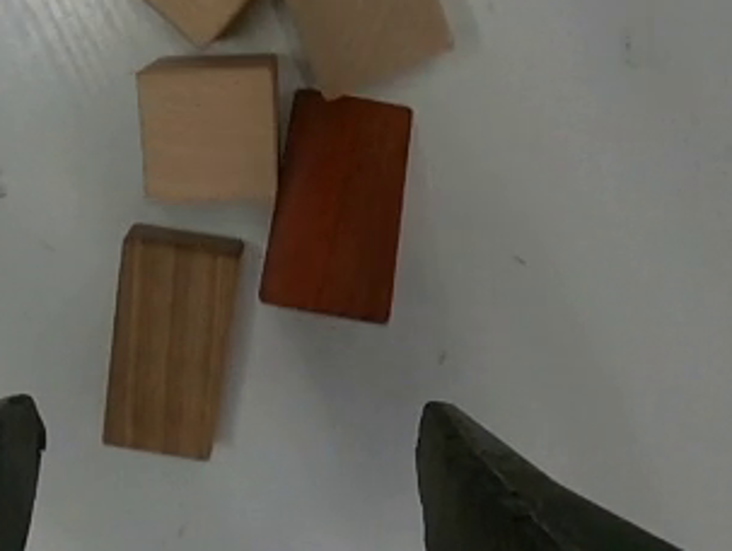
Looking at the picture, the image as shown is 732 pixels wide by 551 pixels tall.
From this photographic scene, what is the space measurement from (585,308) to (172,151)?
0.117 meters

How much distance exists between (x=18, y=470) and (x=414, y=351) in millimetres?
143

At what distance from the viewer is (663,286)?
10.11 inches

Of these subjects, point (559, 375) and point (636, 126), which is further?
point (559, 375)

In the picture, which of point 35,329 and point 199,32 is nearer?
point 199,32

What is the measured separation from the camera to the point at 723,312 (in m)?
0.260

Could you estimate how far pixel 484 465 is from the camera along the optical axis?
11.4cm

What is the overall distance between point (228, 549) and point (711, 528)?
0.458 feet

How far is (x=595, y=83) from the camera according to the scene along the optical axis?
239 millimetres

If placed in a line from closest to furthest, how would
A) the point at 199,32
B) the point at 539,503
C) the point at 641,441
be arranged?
the point at 539,503
the point at 199,32
the point at 641,441

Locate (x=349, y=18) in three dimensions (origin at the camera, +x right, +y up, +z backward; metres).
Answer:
(-0.004, 0.054, -0.204)

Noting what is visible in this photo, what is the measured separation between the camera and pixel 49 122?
236mm

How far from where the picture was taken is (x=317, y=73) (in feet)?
0.680

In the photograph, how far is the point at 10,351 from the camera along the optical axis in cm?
25.5

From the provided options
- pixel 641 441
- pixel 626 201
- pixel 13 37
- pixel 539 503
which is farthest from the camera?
pixel 641 441

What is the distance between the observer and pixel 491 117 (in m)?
0.241

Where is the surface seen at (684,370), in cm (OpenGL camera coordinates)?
(8.5, -2.6, -26.5)

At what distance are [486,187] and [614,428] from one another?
0.079 m

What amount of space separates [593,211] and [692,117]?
0.032 metres

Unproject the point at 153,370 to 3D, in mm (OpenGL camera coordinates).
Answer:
(-55, -25, -242)

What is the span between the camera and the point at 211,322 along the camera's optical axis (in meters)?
0.239

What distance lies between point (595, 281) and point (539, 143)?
0.131ft

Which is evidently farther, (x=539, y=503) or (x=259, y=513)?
(x=259, y=513)
